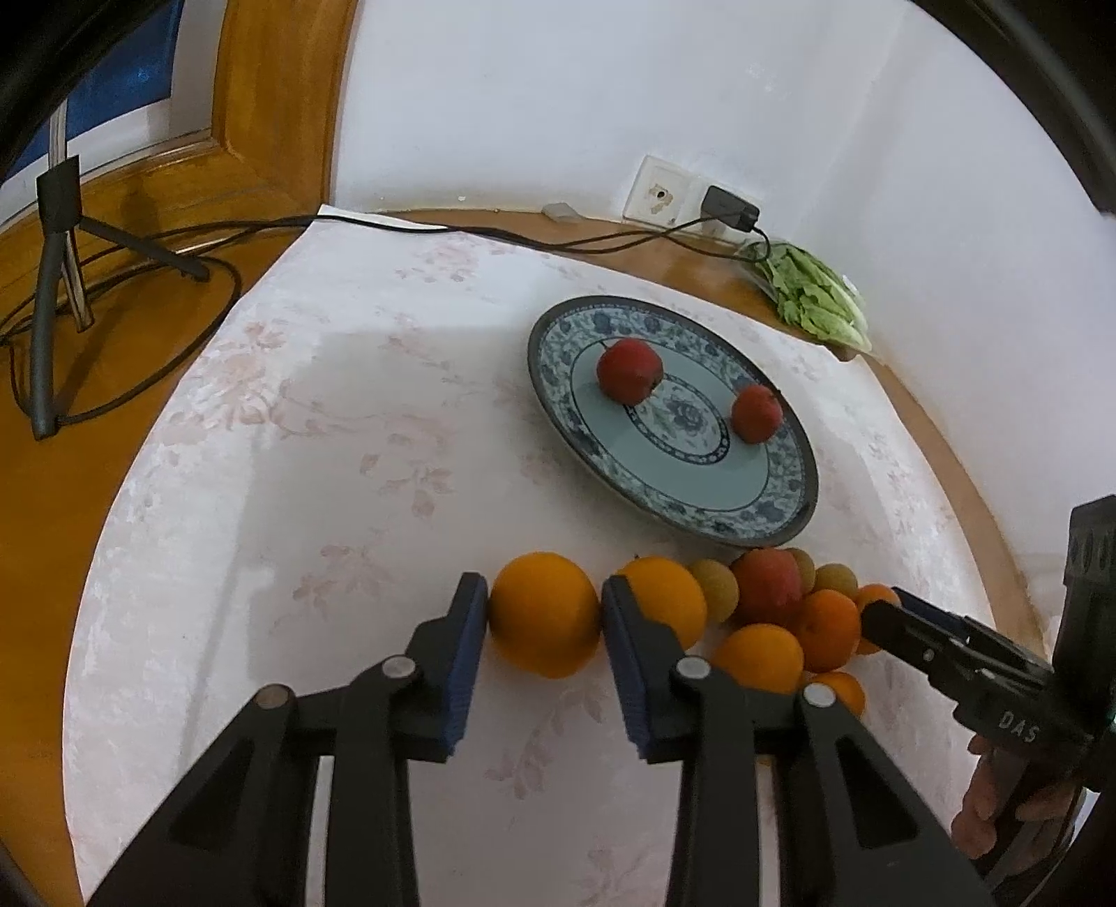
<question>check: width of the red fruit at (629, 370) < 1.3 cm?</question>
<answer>No.</answer>
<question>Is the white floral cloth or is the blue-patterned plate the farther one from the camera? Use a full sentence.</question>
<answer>Of the white floral cloth and the blue-patterned plate, the more remote from the camera is the blue-patterned plate.</answer>
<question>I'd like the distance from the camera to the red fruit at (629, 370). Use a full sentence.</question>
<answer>The red fruit at (629, 370) appears at a camera distance of 19.2 cm.</answer>
